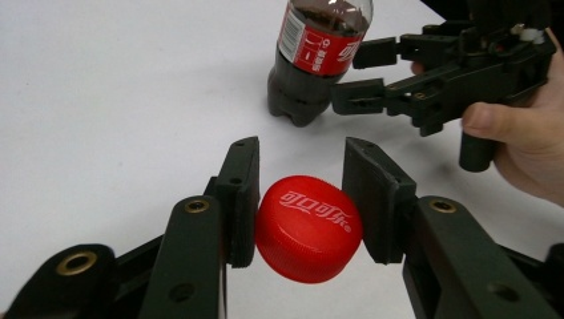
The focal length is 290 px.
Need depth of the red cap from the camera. Around 8.4 centimetres.
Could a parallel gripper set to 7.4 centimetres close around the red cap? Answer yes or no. Yes.
